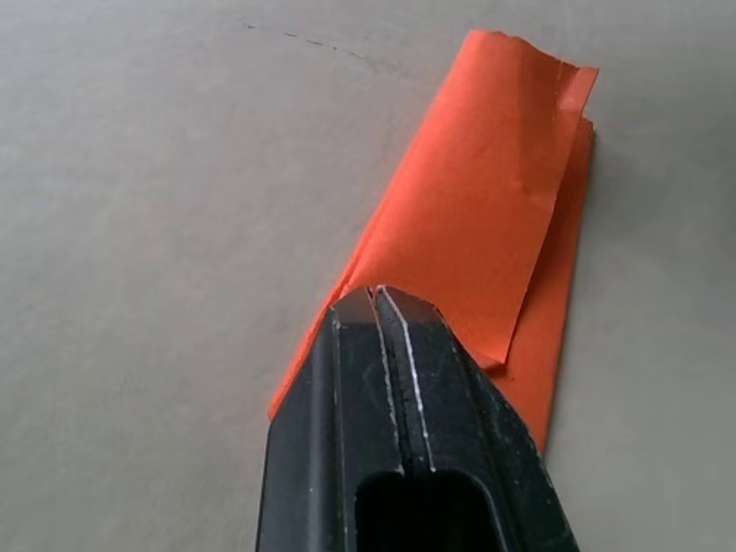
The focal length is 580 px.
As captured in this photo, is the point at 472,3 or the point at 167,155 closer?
the point at 167,155

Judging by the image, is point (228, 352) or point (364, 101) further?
point (364, 101)

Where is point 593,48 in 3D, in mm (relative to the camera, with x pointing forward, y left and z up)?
(172, -66, 67)

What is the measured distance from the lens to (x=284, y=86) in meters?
0.14

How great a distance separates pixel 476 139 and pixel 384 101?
1.04 inches

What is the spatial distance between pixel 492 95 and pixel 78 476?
116 mm

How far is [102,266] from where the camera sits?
0.344 feet

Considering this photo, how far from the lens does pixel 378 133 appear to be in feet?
0.45

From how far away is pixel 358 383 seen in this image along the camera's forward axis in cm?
6.8

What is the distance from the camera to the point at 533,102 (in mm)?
140

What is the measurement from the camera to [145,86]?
130 millimetres

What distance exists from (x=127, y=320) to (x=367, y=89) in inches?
3.21

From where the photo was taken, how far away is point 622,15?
0.18m

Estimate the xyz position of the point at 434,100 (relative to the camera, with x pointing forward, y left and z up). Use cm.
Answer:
(14.3, -1.6, 4.4)

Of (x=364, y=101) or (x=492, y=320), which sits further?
(x=364, y=101)

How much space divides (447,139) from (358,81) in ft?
0.10

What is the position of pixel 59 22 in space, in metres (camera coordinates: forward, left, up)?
(0.136, 0.077, 0.063)

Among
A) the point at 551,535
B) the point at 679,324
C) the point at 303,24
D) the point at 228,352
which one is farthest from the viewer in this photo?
the point at 303,24

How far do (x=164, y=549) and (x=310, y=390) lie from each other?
3.7 cm

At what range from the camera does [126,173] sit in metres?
0.12

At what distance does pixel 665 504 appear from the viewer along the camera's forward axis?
0.336 feet

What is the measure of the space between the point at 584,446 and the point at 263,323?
2.44 inches

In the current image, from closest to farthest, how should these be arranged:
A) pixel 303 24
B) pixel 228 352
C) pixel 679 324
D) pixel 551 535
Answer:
1. pixel 551 535
2. pixel 228 352
3. pixel 679 324
4. pixel 303 24
